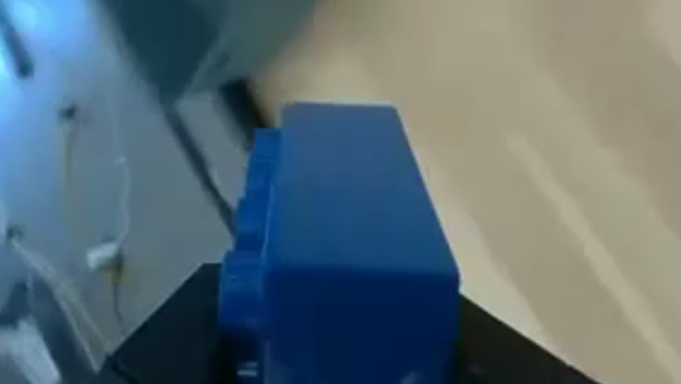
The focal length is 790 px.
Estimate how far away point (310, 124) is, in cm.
12.7
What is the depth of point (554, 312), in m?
0.418
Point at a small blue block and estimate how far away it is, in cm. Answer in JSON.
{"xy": [341, 298], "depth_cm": 7.4}
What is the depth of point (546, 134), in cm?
39.6
